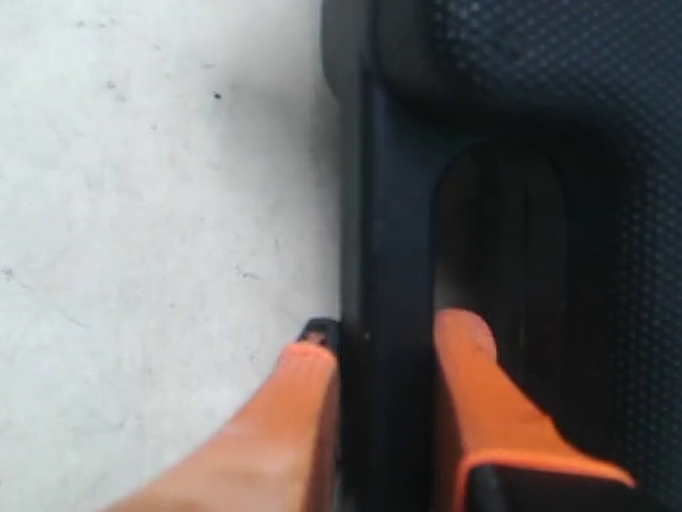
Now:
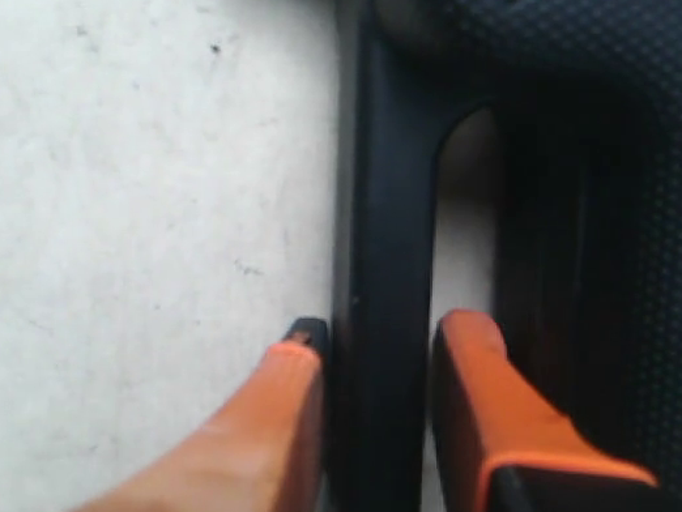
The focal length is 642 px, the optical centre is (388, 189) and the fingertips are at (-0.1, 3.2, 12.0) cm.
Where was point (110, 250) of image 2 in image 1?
[134, 258]
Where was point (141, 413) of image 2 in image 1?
[161, 394]
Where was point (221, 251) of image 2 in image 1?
[224, 259]
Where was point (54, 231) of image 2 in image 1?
[89, 245]
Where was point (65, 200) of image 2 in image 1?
[98, 219]
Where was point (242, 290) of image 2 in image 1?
[241, 291]
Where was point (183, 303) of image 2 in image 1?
[194, 302]
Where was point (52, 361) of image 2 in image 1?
[88, 351]
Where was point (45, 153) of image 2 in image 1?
[82, 182]
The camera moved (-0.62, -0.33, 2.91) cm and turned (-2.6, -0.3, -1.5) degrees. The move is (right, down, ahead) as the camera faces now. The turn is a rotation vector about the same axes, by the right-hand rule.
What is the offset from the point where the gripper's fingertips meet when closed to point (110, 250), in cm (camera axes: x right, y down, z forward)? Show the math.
Match in image 1: (134, 258)
Lens distortion: small
Corrected for the turn = (134, 258) rotated by (2.6, 0.3, 1.5) degrees = (137, 222)
Disparity in y = 222 − 250 = -28 px
Pixels from centre = 222 − 189 = 33 px
Depth = (focal length × move down − pixels from centre × move ahead) ÷ disparity = (642 × (-0.33) − 33 × 2.91) ÷ (-28) = (-211.86 − 96.03) ÷ (-28) = -307.89 ÷ (-28) = 11.0 cm
Right of the camera = (x − centre x) × depth ÷ focal length = (110 − 388) × 11.0 ÷ 642 = -4.8 cm
Down from the camera = (y − centre y) × depth ÷ focal length = (250 − 189) × 11.0 ÷ 642 = 1.0 cm
From the fingertips = (right, down, depth) − fingertips = (-4.8, 1.0, 11.0) − (-0.1, 3.2, 12.0) = (-4.7, -2.2, -1.0) cm
If I closed now, would that point be between the fingertips? no
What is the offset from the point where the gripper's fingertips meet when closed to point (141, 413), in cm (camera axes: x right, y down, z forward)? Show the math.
Match in image 1: (161, 394)
Lens distortion: small
Corrected for the turn = (161, 394) rotated by (2.6, 0.3, 1.5) degrees = (163, 356)
Disparity in y = 356 − 413 = -57 px
Pixels from centre = 356 − 189 = 167 px
Depth = (focal length × move down − pixels from centre × move ahead) ÷ disparity = (642 × (-0.33) − 167 × 2.91) ÷ (-57) = (-211.86 − 485.97) ÷ (-57) = -697.83 ÷ (-57) = 12.2 cm
Right of the camera = (x − centre x) × depth ÷ focal length = (141 − 388) × 12.2 ÷ 642 = -4.7 cm
Down from the camera = (y − centre y) × depth ÷ focal length = (413 − 189) × 12.2 ÷ 642 = 4.3 cm
From the fingertips = (right, down, depth) − fingertips = (-4.7, 4.3, 12.2) − (-0.1, 3.2, 12.0) = (-4.6, 1.1, 0.2) cm
If I closed now, would that point be between the fingertips? maybe
